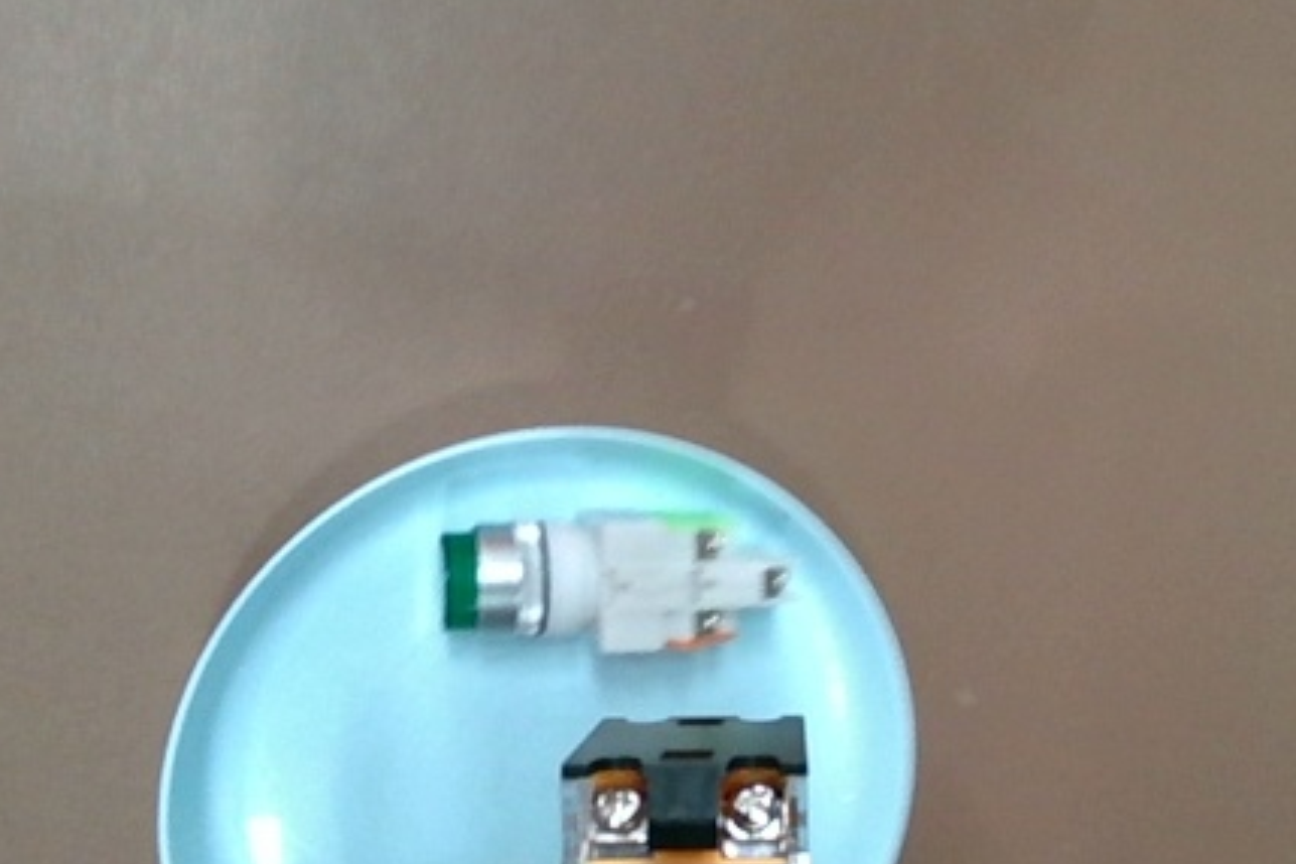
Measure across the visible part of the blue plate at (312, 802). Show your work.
Physical span ≈ 18.0 cm
Edges: (158, 856), (879, 601)
Apparent span = √((879 − 158)² + (856 − 601)²) = 765 px
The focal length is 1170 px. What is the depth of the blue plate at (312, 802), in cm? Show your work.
Distance from the camera = focal length × physical span ÷ apparent span = 1170 × 18.0 ÷ 765 = 27.5 cm
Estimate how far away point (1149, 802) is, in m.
0.374
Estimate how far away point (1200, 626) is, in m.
0.370
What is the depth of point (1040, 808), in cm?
36.0
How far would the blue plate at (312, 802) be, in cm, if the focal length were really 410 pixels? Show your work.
Distance from the camera = focal length × physical span ÷ apparent span = 410 × 18.0 ÷ 765 = 9.6 cm
